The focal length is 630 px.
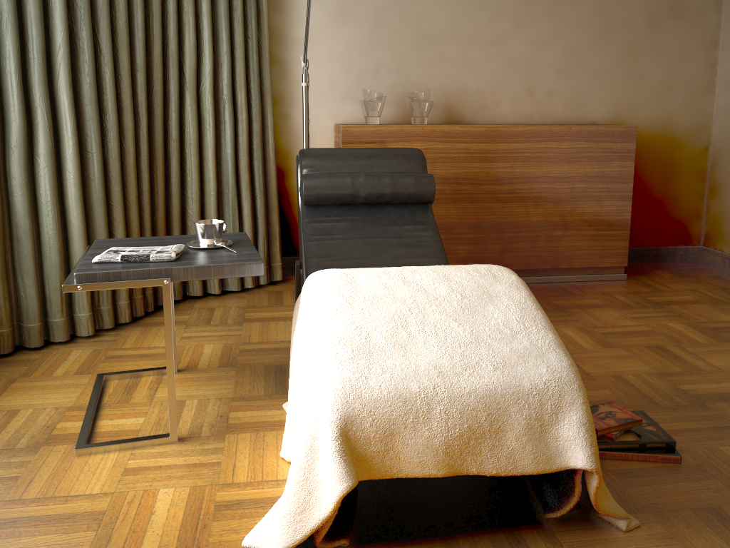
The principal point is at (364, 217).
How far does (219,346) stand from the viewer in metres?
2.61

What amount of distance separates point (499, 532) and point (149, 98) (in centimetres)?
236

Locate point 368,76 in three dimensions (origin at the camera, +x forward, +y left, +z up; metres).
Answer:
(3.73, -0.02, 0.83)

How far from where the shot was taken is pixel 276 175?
351cm

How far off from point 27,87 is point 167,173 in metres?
0.78

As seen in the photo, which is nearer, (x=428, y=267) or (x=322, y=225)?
(x=428, y=267)

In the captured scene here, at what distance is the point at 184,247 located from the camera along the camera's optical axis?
2043mm

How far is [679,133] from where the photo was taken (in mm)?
4055

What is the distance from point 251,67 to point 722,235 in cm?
309

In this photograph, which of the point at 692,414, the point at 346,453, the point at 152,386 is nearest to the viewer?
the point at 346,453

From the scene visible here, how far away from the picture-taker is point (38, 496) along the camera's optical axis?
5.18 feet

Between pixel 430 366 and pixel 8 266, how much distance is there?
6.30 feet

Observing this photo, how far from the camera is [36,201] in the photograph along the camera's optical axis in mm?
2527

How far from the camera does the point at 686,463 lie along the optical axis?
174 centimetres

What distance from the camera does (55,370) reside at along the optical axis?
2.35 metres

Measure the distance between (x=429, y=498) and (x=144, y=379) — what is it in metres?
1.19

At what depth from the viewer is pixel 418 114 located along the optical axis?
3.47 m

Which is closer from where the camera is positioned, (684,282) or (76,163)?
(76,163)

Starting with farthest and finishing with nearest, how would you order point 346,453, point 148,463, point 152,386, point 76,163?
point 76,163, point 152,386, point 148,463, point 346,453

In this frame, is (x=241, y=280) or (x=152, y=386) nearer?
(x=152, y=386)

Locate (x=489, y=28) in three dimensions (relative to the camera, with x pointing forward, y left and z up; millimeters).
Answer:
(3781, -747, 1130)

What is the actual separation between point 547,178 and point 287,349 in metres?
1.80

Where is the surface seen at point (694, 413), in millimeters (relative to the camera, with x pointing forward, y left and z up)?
(2028, -1062, -631)
